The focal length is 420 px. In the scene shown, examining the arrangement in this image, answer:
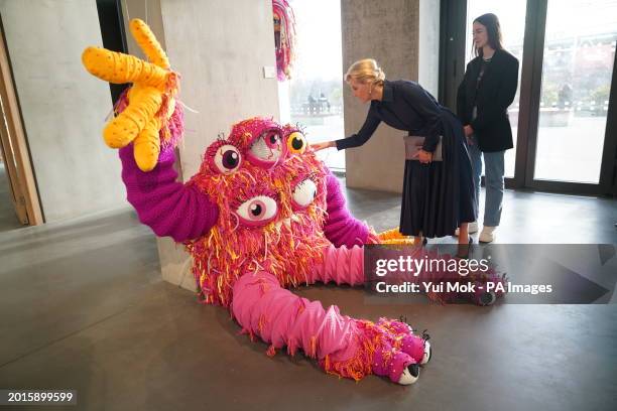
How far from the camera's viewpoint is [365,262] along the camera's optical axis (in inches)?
83.5

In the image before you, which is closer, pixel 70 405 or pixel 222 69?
pixel 70 405

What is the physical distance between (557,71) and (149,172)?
370 centimetres

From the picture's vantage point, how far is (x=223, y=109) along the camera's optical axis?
227 cm

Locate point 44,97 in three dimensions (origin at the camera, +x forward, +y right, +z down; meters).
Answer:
(3.79, -2.40, -0.99)

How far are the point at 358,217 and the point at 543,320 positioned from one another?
1816 millimetres

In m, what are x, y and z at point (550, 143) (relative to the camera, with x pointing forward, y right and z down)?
(3.95, 2.30, -0.59)

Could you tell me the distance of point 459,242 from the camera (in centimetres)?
241

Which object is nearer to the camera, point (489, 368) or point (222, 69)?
point (489, 368)

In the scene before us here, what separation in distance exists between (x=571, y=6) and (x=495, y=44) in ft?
5.87

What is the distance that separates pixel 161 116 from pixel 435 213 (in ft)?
4.71

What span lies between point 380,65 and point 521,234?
6.78 feet

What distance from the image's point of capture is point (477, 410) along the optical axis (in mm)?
1292

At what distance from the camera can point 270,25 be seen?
2.47m

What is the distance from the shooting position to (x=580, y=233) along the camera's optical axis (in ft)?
9.00

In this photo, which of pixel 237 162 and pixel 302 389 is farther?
pixel 237 162

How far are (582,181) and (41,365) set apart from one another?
415 cm

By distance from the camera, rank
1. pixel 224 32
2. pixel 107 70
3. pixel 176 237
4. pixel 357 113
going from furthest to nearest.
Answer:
pixel 357 113 → pixel 224 32 → pixel 176 237 → pixel 107 70

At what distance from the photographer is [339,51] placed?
17.0 feet

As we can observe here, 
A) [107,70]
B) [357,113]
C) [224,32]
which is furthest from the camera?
[357,113]

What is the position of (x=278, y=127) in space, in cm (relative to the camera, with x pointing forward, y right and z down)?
(189, -13, -35)

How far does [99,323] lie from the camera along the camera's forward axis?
200cm

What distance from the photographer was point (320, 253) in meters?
2.12
